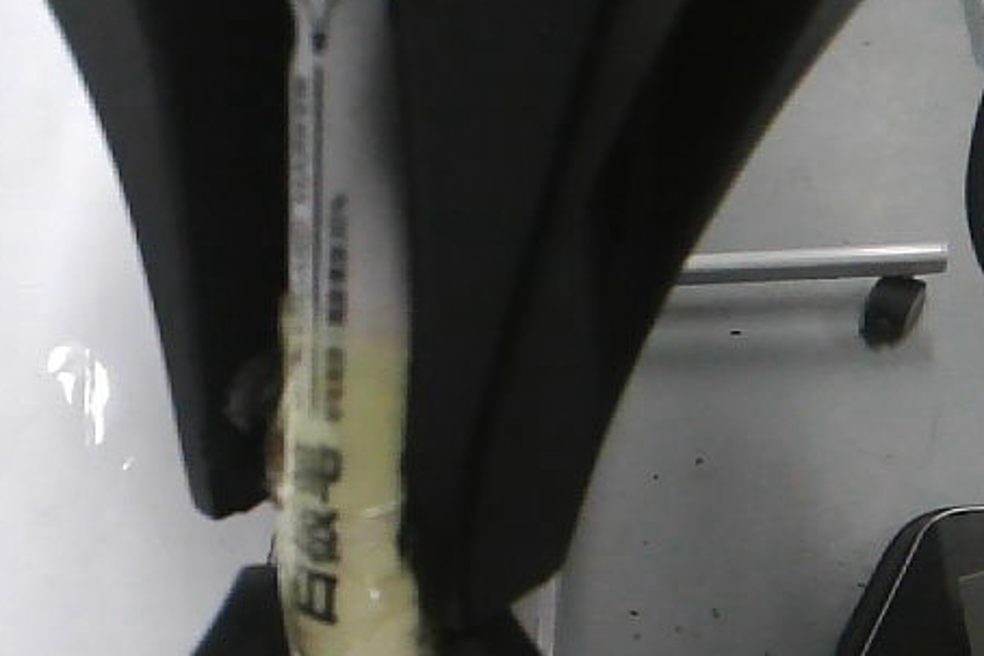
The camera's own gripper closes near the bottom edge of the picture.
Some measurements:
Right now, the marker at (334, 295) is 49 mm from the gripper tips.
